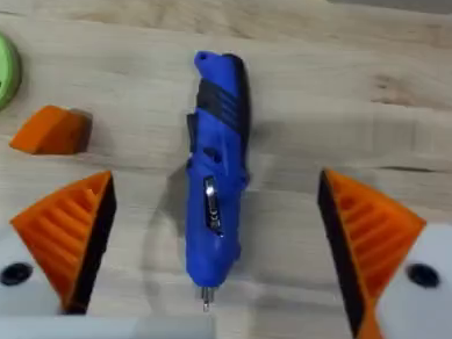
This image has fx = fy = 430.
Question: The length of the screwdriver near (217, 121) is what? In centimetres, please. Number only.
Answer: 20

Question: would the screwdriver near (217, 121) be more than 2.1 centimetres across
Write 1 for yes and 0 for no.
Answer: 1

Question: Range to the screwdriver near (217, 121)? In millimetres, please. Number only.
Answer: 360

